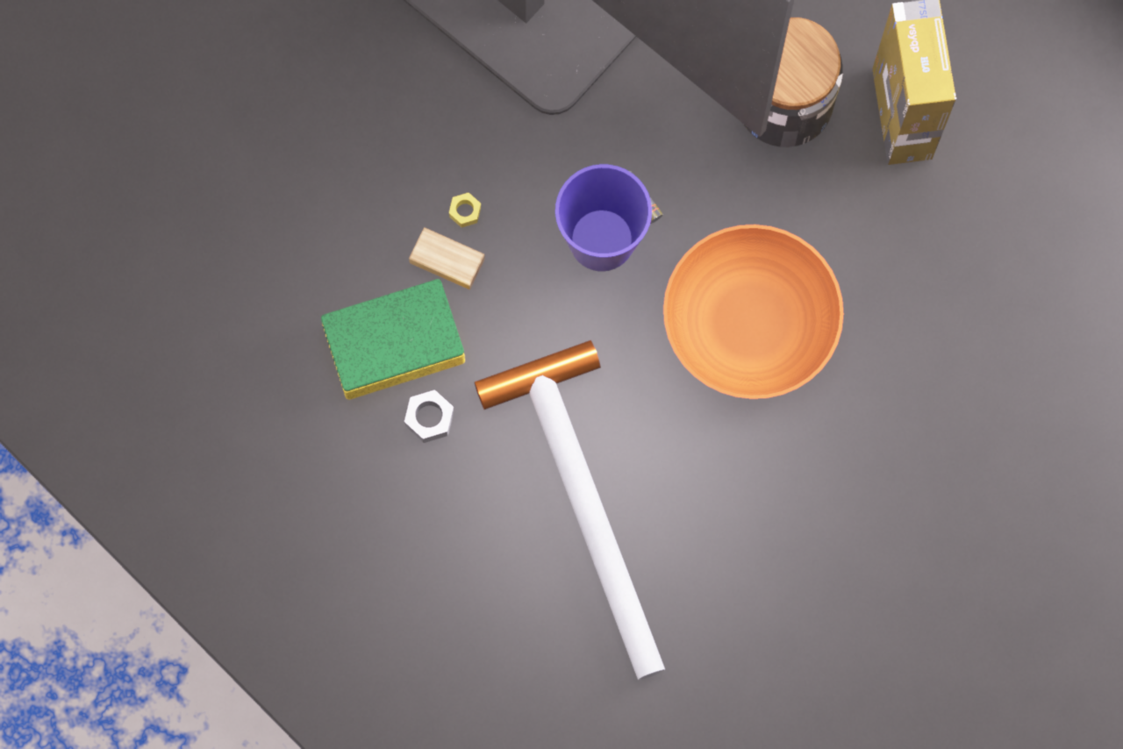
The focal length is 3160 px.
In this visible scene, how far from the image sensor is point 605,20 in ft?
9.46

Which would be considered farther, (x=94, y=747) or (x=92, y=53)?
(x=94, y=747)

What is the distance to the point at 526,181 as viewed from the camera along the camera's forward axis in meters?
2.86

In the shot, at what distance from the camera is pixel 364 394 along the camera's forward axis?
2.81 m

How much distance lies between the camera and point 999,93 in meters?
2.88

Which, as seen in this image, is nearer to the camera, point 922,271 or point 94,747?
point 922,271

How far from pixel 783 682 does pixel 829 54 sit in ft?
1.80

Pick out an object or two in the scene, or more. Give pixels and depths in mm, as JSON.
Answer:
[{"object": "jar", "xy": [804, 86], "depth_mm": 2759}, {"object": "cup", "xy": [603, 216], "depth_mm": 2847}]

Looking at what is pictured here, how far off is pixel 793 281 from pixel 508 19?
356 mm

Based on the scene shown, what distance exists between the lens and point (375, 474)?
2.79 metres

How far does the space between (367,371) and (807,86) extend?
18.07 inches

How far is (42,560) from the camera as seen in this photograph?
3730mm

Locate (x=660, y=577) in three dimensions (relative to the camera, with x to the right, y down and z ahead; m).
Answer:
(0.087, 0.178, 2.774)

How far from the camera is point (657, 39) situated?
273.3 centimetres

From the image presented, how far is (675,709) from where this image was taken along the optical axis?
2748mm

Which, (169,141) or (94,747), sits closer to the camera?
(169,141)

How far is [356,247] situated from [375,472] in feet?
0.68

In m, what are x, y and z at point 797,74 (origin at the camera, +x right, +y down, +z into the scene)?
(0.206, -0.262, 2.761)
